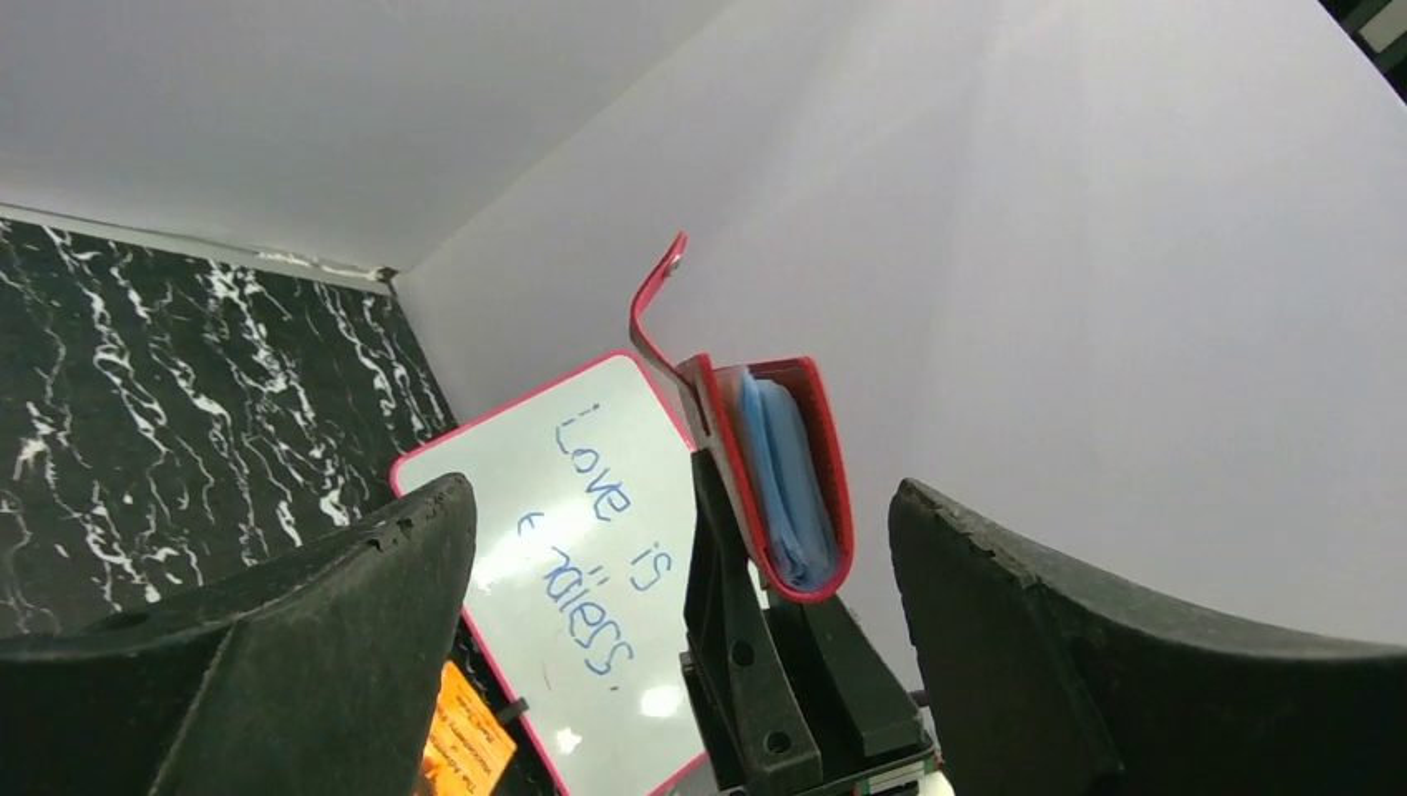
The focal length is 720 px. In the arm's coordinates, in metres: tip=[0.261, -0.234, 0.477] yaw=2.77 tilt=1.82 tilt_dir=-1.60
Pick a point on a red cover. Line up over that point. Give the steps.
Red cover: pixel (788, 372)
Spot straight below the gripper: below the picture
Offset right in the picture ~ 0.021 m
Offset up in the picture ~ 0.067 m
Picture right, in the arm's axes = (cos(yaw), sin(yaw)) = (cos(2.77), sin(2.77)) = (-0.932, 0.363)
Picture up, in the arm's axes = (-sin(yaw), cos(yaw)) = (-0.363, -0.932)
Move = offset right * picture right + offset up * picture up = 0.021 * (-0.932, 0.363) + 0.067 * (-0.363, -0.932) = (-0.044, -0.055) m
New position = tip + move = (0.261, -0.234) + (-0.044, -0.055) = (0.217, -0.289) m
Length of the move = sqrt((-0.044)**2 + (-0.055)**2) = 0.070 m
Lined up before moving (within 0.02 m)? 0.070 >= 0.02, so no
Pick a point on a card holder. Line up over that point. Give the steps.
Card holder: pixel (754, 405)
Spot straight below the gripper: below the picture
Offset right in the picture ~ 0.020 m
Offset up in the picture ~ 0.059 m
Picture right, in the arm's axes = (cos(yaw), sin(yaw)) = (cos(2.77), sin(2.77)) = (-0.932, 0.363)
Picture up, in the arm's axes = (-sin(yaw), cos(yaw)) = (-0.363, -0.932)
Move = offset right * picture right + offset up * picture up = 0.020 * (-0.932, 0.363) + 0.059 * (-0.363, -0.932) = (-0.040, -0.048) m
New position = tip + move = (0.261, -0.234) + (-0.040, -0.048) = (0.221, -0.282) m
Length of the move = sqrt((-0.040)**2 + (-0.048)**2) = 0.062 m
Lined up before moving (within 0.02 m)? 0.062 >= 0.02, so no
